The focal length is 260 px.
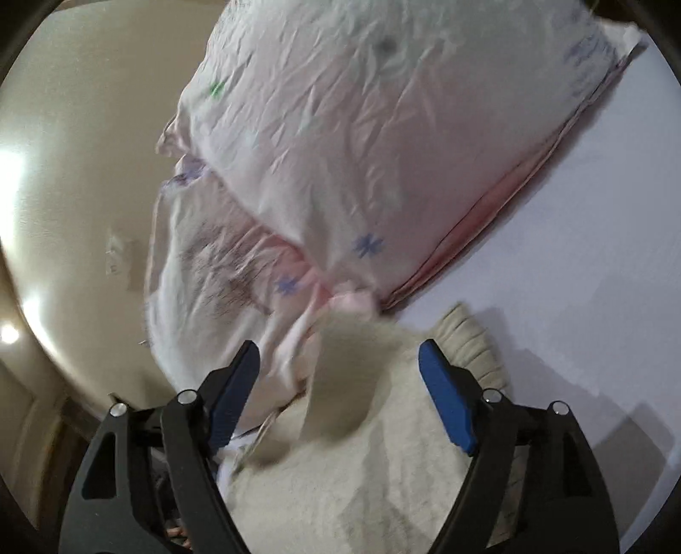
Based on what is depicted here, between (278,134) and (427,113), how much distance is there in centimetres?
11.8

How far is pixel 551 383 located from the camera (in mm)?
80

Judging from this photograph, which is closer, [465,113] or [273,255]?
[465,113]

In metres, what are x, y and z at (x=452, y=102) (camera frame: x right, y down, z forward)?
(0.077, -0.122, 0.135)

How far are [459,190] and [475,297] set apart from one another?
82 millimetres

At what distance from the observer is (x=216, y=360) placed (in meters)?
0.29

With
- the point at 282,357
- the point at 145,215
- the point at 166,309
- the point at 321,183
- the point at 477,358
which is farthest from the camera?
the point at 145,215

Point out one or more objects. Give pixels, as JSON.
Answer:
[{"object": "beige wall", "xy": [85, 170]}, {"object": "sheet", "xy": [575, 255]}]

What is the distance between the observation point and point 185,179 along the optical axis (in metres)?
0.30

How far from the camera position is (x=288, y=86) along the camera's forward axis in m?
0.16

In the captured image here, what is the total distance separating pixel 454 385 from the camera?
77mm

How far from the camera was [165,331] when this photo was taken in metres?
0.35

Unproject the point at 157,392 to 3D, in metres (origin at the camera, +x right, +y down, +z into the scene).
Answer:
(-0.748, 0.456, 0.813)

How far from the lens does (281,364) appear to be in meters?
0.26

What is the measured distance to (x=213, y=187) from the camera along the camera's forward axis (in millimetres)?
285

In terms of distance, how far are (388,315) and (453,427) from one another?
0.17 metres

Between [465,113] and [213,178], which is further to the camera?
[213,178]

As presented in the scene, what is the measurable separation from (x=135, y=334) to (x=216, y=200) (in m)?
0.65
